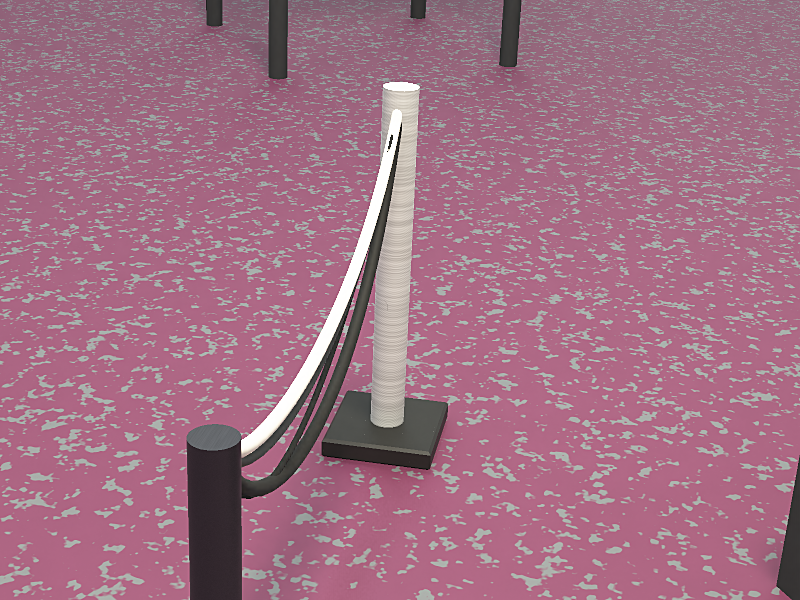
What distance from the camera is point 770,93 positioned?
204.7 centimetres

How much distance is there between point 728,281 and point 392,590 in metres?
0.63

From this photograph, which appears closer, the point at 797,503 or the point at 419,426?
the point at 797,503

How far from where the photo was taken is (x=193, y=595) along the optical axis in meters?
0.58

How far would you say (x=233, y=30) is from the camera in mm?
2302

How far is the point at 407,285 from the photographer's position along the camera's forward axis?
3.130ft

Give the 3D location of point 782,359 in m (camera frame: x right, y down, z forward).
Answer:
(0.330, 0.051, 1.166)

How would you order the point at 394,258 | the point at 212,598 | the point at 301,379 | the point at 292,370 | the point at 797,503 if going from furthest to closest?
the point at 292,370 > the point at 394,258 > the point at 797,503 > the point at 301,379 > the point at 212,598

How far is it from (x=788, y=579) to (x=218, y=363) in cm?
49.2

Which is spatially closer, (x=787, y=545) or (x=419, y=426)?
(x=787, y=545)

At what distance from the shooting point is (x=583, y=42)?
2.33m

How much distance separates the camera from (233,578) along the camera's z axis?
0.57 meters

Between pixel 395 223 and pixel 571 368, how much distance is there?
273mm

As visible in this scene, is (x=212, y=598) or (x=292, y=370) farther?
(x=292, y=370)

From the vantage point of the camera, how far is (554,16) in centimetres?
253.2

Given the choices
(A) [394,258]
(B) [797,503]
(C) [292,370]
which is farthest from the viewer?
(C) [292,370]

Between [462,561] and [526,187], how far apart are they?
2.560 feet

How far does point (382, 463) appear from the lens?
38.24 inches

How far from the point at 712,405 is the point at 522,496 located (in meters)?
0.22

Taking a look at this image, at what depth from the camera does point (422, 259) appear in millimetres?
1349

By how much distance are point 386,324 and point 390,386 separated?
4.9 cm

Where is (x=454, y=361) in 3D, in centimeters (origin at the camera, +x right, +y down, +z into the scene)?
(4.6, 5.2, 113.5)

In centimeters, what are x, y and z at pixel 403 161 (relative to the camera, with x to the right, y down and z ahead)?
(0.2, -9.4, 91.3)
